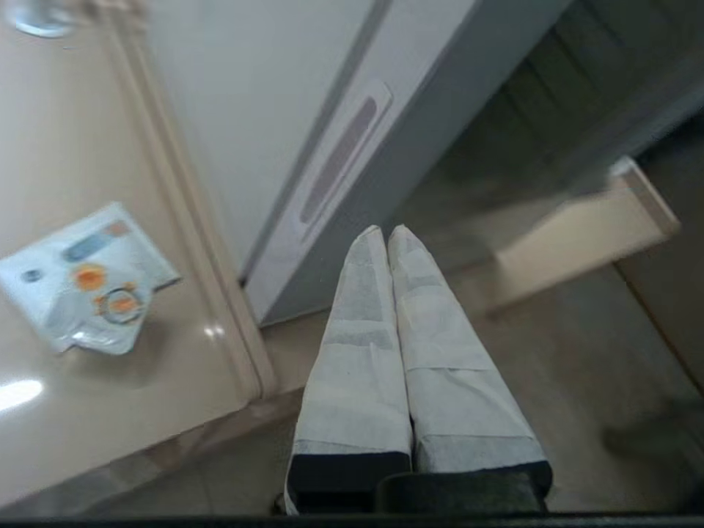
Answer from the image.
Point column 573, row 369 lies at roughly 2.01 metres from the camera.
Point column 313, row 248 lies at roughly 0.35 metres from the camera.
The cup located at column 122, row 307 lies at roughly 0.39 metres from the camera.
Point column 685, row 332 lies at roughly 2.20 metres from the camera.
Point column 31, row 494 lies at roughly 0.36 metres from the camera.
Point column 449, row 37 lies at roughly 0.20 metres from the camera.
